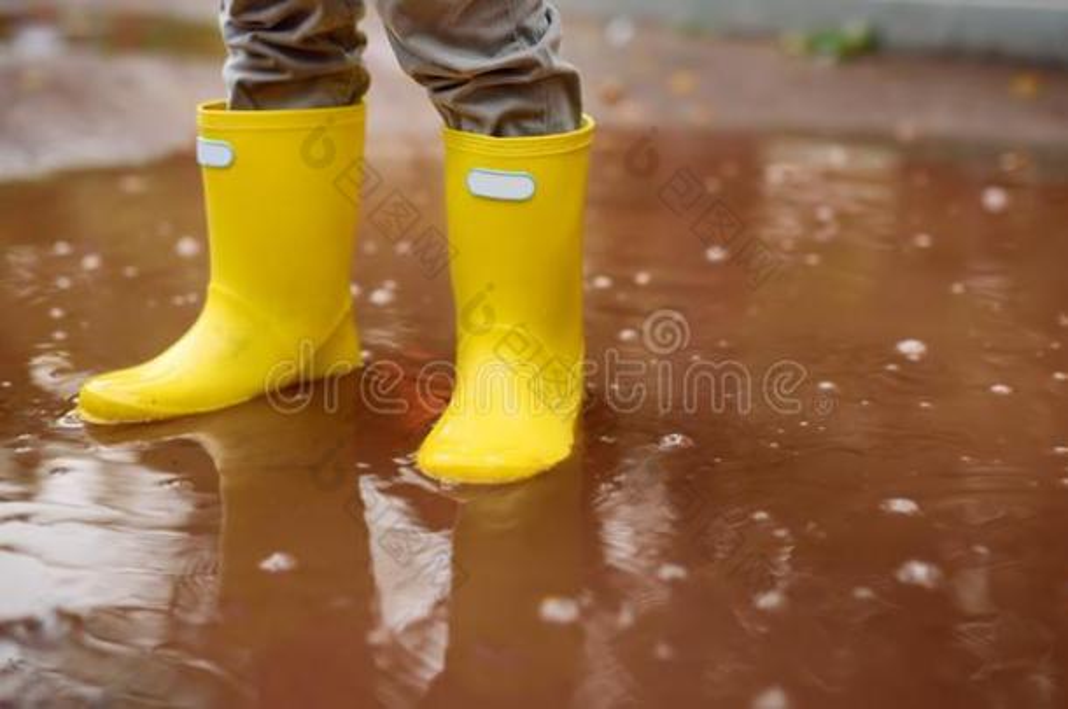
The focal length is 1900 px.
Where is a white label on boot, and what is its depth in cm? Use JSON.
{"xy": [501, 184], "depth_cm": 120.0}
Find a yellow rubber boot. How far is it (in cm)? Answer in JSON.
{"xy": [512, 303], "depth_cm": 123.1}
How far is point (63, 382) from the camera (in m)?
1.341
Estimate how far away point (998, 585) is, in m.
1.080
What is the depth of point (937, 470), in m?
1.221
